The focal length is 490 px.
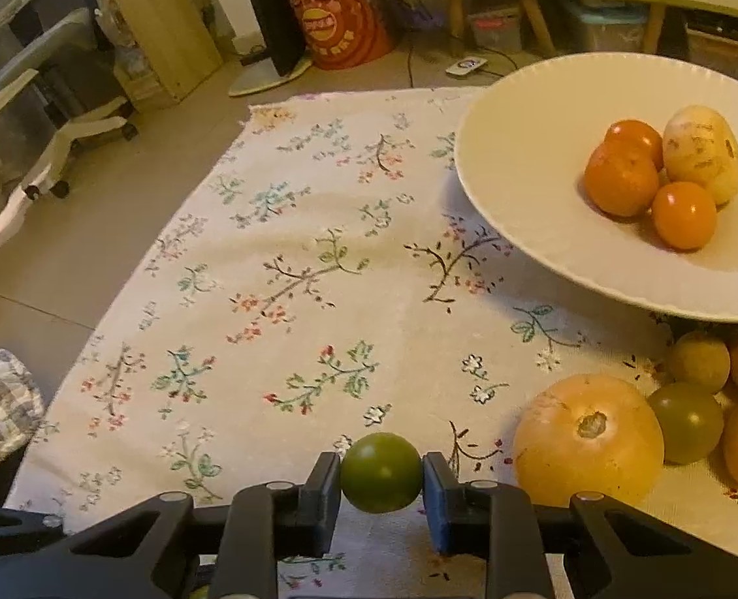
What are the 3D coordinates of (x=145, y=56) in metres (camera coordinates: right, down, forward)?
(-0.753, -0.844, 1.377)

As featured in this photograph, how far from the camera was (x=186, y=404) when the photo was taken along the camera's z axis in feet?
0.758

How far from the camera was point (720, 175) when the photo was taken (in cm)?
18.0

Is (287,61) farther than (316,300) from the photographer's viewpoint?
Yes

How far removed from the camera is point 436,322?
0.719 ft

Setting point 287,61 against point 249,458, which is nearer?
point 249,458

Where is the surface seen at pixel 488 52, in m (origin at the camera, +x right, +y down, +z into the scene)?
(0.279, -0.603, 1.041)

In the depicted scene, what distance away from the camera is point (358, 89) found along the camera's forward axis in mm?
1112

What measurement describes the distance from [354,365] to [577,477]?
11.5 centimetres

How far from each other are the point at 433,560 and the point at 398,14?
129.9cm

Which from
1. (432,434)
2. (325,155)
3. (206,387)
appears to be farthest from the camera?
(325,155)

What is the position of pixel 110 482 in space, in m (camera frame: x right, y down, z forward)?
(-0.136, 0.091, 0.214)

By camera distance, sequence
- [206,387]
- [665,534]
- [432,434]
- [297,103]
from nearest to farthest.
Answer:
[665,534] < [432,434] < [206,387] < [297,103]

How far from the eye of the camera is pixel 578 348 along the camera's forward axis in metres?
0.190

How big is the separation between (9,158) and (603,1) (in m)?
2.079

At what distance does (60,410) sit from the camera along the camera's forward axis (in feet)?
0.834

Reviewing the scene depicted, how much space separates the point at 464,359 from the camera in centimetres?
20.4

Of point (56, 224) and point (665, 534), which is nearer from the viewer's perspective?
point (665, 534)

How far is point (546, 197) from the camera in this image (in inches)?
8.62

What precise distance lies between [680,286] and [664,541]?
0.417 ft

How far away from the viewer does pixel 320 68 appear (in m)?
1.274

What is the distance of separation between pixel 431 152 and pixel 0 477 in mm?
383

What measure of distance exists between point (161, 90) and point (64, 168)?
19.67 inches
